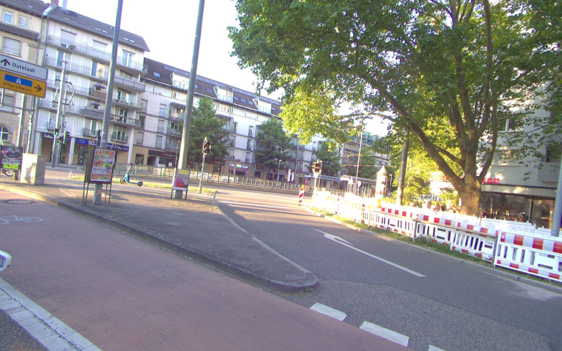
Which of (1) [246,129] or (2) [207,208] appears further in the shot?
(1) [246,129]

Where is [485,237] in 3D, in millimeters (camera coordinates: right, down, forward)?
(5906, 1514, 8390)

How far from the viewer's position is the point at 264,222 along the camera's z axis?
10.2 meters

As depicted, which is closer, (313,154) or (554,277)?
(554,277)

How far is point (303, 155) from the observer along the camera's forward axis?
71.7 meters

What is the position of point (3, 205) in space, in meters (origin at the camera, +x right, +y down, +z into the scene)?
(-6.77, 0.53, 7.01)

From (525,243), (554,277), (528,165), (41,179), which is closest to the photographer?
(554,277)

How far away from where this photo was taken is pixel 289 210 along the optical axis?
16265 mm

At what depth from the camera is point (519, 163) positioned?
66.3 ft

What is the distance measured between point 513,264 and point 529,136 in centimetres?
1645

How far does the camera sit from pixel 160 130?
171 feet

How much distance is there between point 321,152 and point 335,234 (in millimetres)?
59043

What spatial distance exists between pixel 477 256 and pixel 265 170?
189ft

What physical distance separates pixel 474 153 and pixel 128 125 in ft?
152

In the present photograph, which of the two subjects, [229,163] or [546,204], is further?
[229,163]

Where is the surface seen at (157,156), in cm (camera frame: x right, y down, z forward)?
(-2235, -463, 5185)

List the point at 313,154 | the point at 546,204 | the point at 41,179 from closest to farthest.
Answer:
the point at 41,179 → the point at 546,204 → the point at 313,154

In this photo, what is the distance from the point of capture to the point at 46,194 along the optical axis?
8547mm

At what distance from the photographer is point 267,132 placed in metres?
59.3

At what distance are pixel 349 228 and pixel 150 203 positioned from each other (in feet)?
25.5

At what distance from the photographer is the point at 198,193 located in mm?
18364

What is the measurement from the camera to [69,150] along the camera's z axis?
1750 inches

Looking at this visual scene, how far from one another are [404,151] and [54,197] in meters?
19.8
